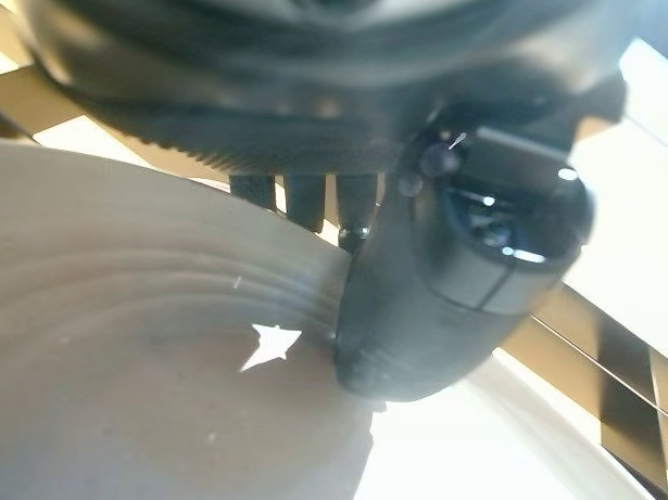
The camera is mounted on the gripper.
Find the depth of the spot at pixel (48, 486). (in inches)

Approx. 2.8 inches

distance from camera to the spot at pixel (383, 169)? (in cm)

Approx. 7.0 centimetres

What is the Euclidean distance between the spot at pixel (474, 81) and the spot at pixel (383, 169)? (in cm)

Approx. 2.6 centimetres

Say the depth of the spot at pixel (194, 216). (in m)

Approx. 0.101 metres

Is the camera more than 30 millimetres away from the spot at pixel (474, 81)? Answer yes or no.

Yes

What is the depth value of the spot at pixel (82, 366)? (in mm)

Approx. 90 millimetres

